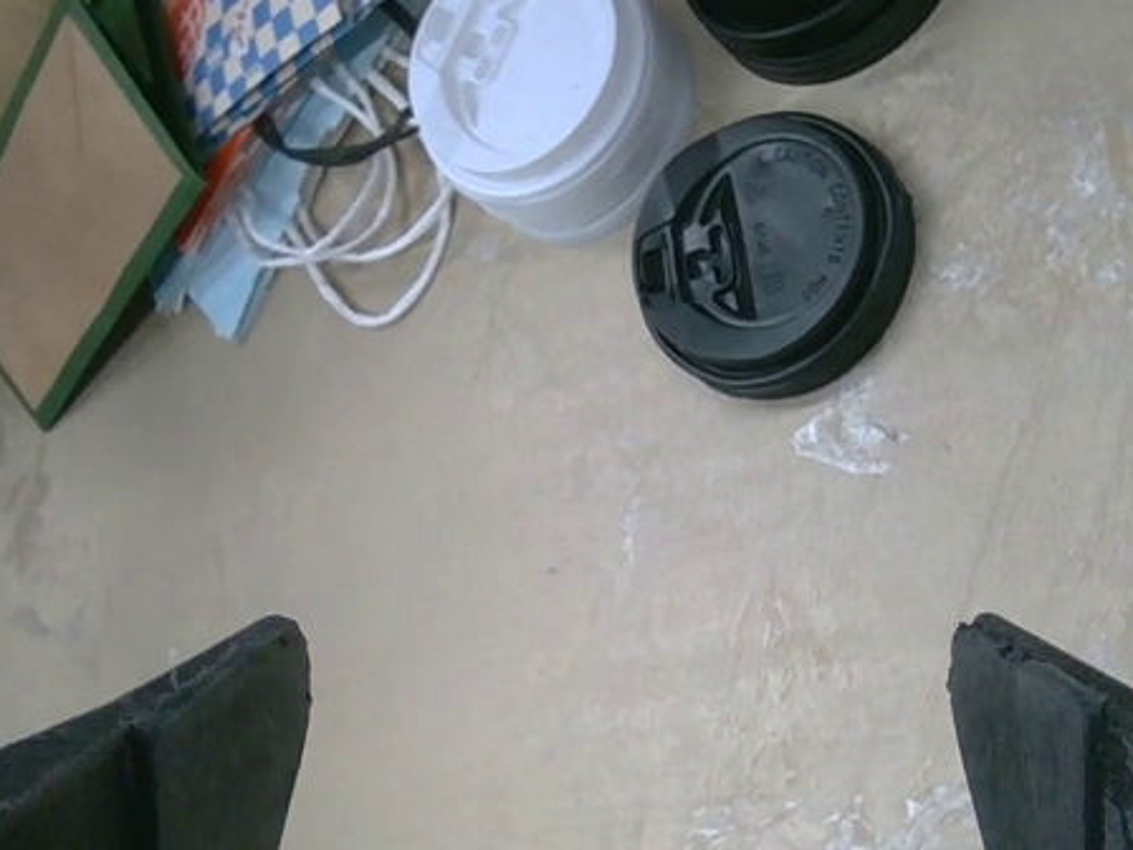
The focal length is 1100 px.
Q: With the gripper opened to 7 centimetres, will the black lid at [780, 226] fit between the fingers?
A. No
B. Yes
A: A
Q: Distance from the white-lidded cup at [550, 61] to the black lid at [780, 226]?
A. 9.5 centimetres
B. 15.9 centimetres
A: A
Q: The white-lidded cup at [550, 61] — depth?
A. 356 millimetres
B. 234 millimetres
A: A
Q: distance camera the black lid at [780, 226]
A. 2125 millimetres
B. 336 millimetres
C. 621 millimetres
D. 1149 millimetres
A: B
